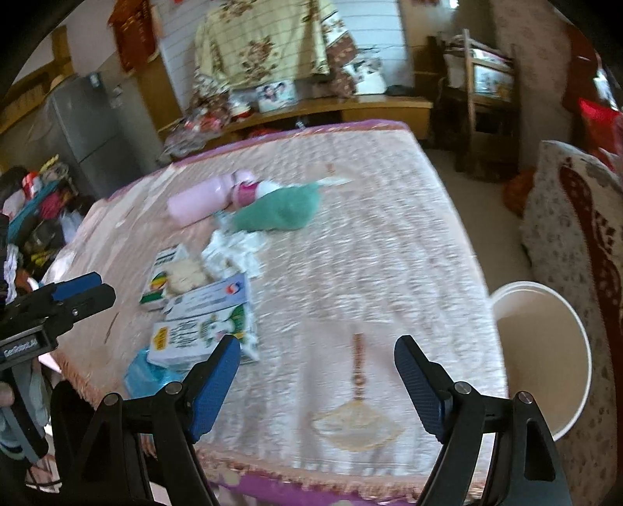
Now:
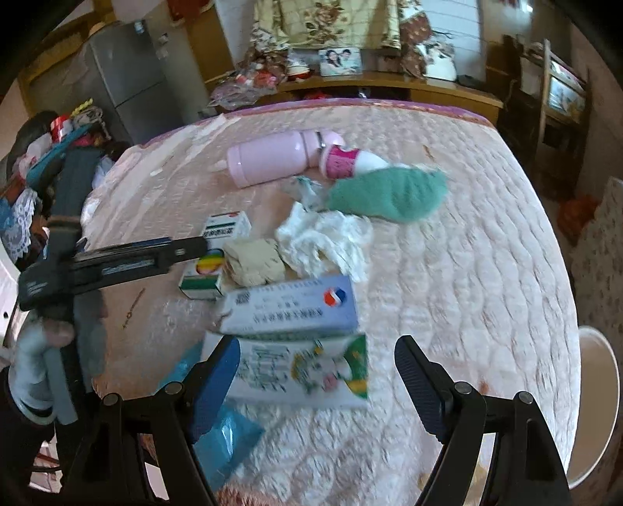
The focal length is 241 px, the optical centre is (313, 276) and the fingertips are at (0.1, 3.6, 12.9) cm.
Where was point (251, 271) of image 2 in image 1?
[182, 281]
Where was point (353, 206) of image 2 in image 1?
[252, 225]
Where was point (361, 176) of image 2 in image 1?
[256, 202]
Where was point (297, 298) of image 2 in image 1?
[211, 293]
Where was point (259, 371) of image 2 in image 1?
[181, 337]
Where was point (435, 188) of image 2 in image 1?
[309, 197]
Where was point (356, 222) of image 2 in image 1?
[256, 236]
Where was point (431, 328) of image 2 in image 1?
[309, 300]
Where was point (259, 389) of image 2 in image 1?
[181, 348]
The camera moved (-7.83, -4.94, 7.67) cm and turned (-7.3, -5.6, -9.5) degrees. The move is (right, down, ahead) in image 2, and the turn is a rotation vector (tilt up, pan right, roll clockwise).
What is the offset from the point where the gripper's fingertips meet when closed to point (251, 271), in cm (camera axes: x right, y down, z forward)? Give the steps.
In image 1: (182, 281)
Lens distortion: too large to triangulate
Depth by eye ≈ 20.0 cm
Right of the camera ≈ -5.3 cm
Down from the camera ≈ -0.4 cm
Offset = (right, down, depth) - fingertips = (-5.3, -0.4, 20.0) - (0.1, 3.6, 12.9) = (-5.4, -4.0, 7.1) cm
Would the fingertips close on that exact spot? no
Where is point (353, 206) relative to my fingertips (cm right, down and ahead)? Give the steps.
In image 1: (252, 225)
Lens distortion: too large to triangulate
Depth by eye ≈ 24.2 cm
Right of the camera ≈ 4.2 cm
Down from the camera ≈ -7.4 cm
Offset = (right, down, depth) - fingertips = (4.2, -7.4, 24.2) - (0.1, 3.6, 12.9) = (4.1, -11.0, 11.3) cm
Would the fingertips close on that exact spot? no
